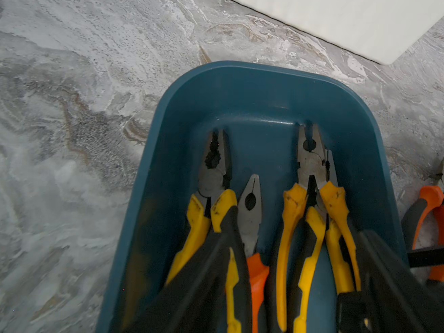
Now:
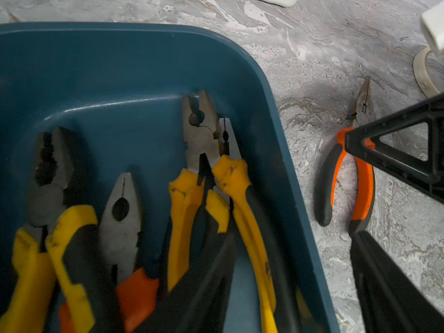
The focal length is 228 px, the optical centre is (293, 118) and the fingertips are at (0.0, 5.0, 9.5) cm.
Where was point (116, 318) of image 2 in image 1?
[247, 282]
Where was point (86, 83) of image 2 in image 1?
[238, 102]
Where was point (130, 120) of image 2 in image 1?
[260, 134]
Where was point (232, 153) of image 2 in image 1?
[332, 181]
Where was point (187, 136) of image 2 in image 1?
[300, 158]
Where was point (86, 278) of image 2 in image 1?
[233, 245]
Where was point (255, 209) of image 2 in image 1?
[353, 235]
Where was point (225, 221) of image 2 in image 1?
[321, 237]
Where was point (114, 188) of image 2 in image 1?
[247, 183]
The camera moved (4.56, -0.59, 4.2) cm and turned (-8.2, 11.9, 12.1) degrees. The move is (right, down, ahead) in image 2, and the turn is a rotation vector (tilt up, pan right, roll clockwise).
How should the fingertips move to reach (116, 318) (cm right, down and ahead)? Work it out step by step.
In image 1: (247, 282)
Lens distortion: small
With the camera's turn undone = (247, 282) rotated by (8.2, -11.9, -12.1) degrees = (233, 253)
Shift in x = 233 - 116 = 117 px
Pixels from centre = 233 - 293 = -60 px
Depth = (focal length × move right - pixels from centre × move ahead) / shift = (228 × 4.56 - (-60) × 4.2) / 117 = (1039.68 - (-252)) / 117 = 1291.68 / 117 = 11.0 cm
Right of the camera ≈ -8.5 cm
Down from the camera ≈ 9.1 cm
Offset = (right, down, depth) - fingertips = (-8.5, 9.1, 11.0) - (0.0, 5.0, 9.5) = (-8.5, 4.1, 1.5) cm
Between the fingers? no
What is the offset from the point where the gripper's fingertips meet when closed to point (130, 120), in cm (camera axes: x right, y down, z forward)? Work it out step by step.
In image 1: (260, 134)
Lens distortion: small
With the camera's turn undone = (260, 134) rotated by (8.2, -11.9, -12.1) degrees = (211, 114)
Shift in x = 211 - 130 = 81 px
Pixels from centre = 211 - 293 = -82 px
Depth = (focal length × move right - pixels from centre × move ahead) / shift = (228 × 4.56 - (-82) × 4.2) / 81 = (1039.68 - (-344.4)) / 81 = 1384.08 / 81 = 17.1 cm
Right of the camera = (x - centre x) × depth / focal length = (130 - 293) × 17.1 / 228 = -12.2 cm
Down from the camera = (y - centre y) × depth / focal length = (120 - 118) × 17.1 / 228 = 0.2 cm
Offset = (right, down, depth) - fingertips = (-12.2, 0.2, 17.1) - (0.0, 5.0, 9.5) = (-12.2, -4.8, 7.6) cm
Between the fingers? no
